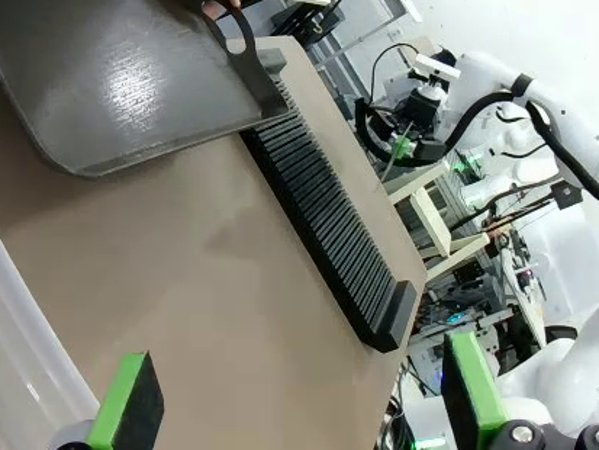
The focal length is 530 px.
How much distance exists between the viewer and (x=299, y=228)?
729mm

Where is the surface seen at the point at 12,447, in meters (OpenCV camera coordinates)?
(-0.186, 0.148, 0.287)

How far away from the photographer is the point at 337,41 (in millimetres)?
3901

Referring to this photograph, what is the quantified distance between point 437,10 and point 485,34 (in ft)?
1.374

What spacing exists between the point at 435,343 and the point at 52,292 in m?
2.885

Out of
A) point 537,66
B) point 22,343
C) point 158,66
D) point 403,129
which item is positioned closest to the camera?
point 22,343

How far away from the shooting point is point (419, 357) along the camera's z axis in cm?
306.2

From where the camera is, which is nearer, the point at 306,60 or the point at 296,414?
the point at 296,414

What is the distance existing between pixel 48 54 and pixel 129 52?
0.340 ft

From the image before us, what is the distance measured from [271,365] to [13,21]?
0.424 metres

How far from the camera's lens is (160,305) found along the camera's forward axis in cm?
46.3

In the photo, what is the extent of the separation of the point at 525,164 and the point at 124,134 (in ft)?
8.612

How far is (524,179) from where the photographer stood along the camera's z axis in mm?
2506

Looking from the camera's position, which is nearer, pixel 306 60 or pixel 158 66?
pixel 158 66

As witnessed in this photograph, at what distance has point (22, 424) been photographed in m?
0.285

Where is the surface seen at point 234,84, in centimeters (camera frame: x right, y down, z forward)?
(-7.7, -16.6, 60.7)

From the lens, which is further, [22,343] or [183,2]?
[183,2]

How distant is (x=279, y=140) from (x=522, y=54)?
3666 mm

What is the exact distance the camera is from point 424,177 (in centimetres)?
214.4

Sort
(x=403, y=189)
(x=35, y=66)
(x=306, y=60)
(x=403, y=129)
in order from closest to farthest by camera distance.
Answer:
(x=35, y=66) → (x=403, y=129) → (x=306, y=60) → (x=403, y=189)

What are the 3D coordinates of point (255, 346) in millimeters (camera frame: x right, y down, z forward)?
(-46, 130, 553)

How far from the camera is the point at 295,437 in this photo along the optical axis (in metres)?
0.538

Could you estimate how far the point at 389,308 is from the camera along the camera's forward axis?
82.3cm
